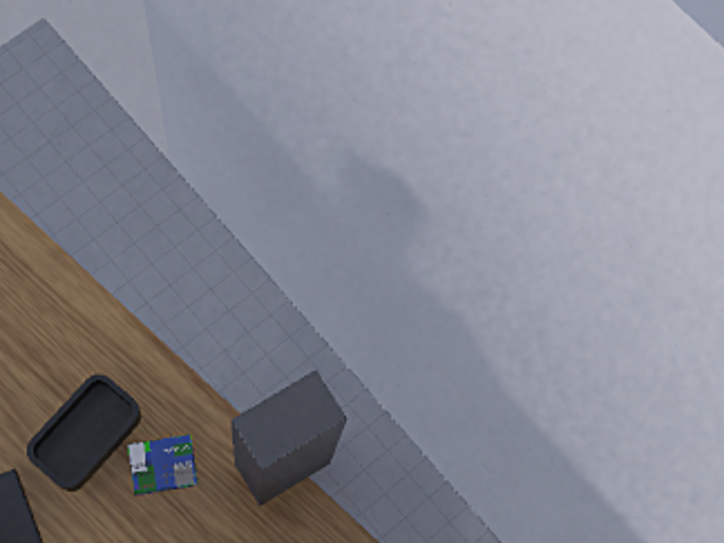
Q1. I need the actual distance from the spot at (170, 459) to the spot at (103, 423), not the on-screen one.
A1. 71 mm

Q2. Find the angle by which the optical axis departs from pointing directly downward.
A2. 21 degrees

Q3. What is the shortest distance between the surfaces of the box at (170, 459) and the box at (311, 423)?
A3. 35 mm

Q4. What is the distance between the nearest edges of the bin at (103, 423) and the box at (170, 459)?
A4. 7 mm

